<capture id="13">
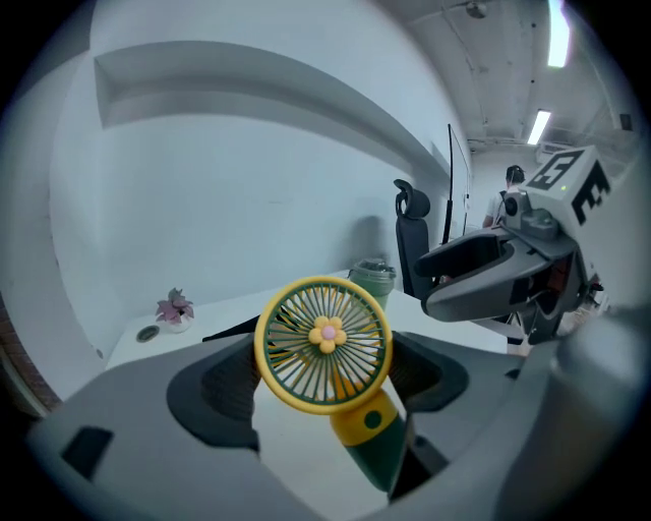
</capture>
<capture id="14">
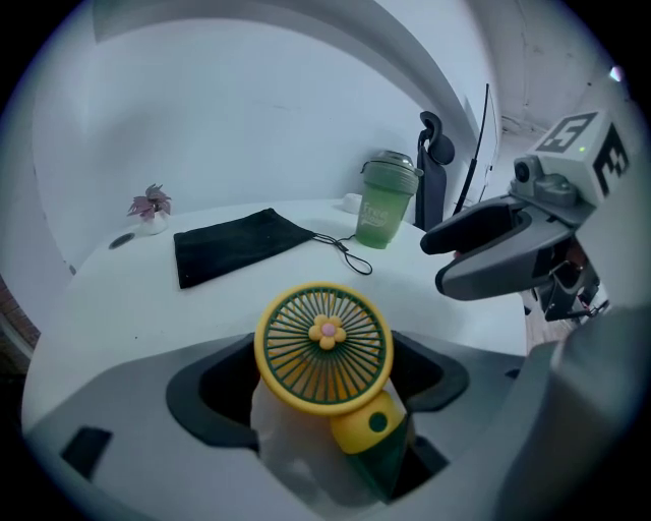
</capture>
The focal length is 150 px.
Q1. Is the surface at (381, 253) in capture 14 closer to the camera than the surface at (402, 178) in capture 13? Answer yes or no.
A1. Yes.

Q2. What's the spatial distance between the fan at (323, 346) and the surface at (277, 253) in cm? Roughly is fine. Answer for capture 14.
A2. 15 centimeters.

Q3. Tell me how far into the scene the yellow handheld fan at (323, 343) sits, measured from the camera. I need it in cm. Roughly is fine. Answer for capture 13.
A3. 9 centimeters.

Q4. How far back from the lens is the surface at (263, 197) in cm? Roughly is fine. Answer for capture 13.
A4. 46 centimeters.

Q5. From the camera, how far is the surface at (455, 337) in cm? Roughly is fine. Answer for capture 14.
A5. 12 centimeters.

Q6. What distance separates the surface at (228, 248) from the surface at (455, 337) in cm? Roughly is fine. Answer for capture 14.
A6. 30 centimeters.

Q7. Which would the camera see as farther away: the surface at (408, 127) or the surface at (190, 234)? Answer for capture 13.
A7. The surface at (408, 127).

